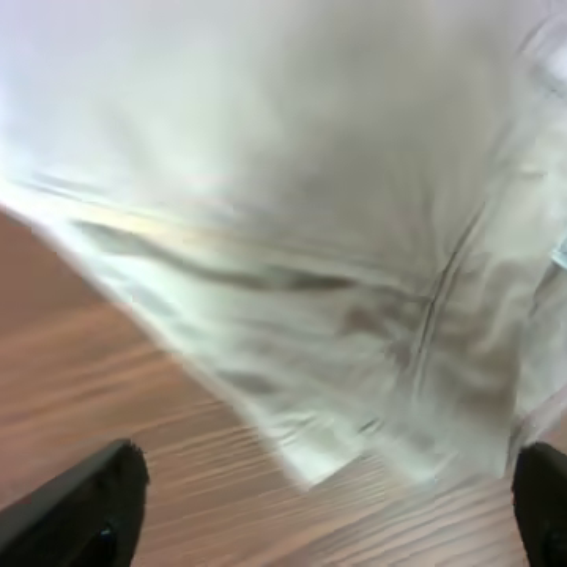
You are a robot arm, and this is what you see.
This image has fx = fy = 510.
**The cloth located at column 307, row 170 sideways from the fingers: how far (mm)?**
Looks like 11 mm to the left.

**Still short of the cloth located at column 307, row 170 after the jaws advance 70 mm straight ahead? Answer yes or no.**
Yes

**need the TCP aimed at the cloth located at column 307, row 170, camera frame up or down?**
Up, toward the cloth located at column 307, row 170.

